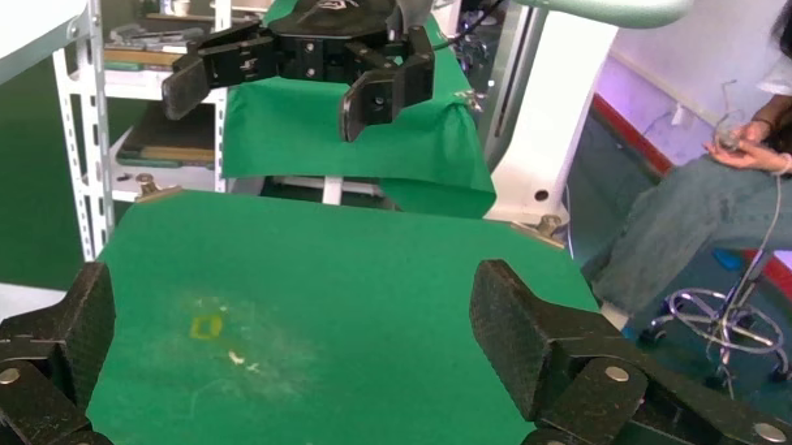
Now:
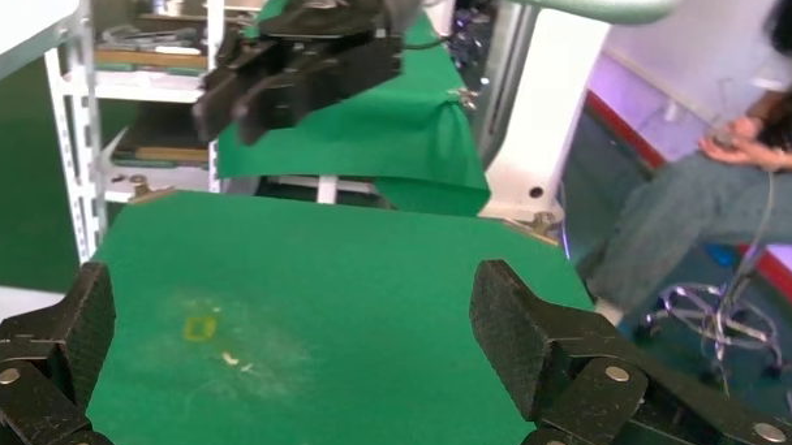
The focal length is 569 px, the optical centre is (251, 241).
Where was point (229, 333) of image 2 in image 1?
[236, 332]
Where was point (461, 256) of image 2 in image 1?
[465, 257]
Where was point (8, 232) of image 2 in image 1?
[14, 231]
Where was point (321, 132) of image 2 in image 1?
[326, 133]
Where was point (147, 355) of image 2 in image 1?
[151, 352]
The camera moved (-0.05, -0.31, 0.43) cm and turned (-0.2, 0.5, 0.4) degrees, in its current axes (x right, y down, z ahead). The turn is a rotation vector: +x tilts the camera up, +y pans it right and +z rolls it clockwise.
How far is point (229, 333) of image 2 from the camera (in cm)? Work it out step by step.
In image 1: (236, 332)
Lens distortion: small
Without the rotation = (236, 332) rotated by (0.2, -0.5, -0.4) degrees = (232, 330)
Parallax in x = 232 − 229 = 3 px, too small to triangulate
Depth by eye ≈ 60.7 cm
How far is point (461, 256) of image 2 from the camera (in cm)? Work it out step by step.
In image 1: (465, 257)
Lens distortion: small
Without the rotation = (465, 257) rotated by (0.2, -0.5, -0.4) degrees = (459, 253)
Parallax in y = 253 − 256 = -3 px, too small to triangulate
Depth by eye ≈ 72.7 cm
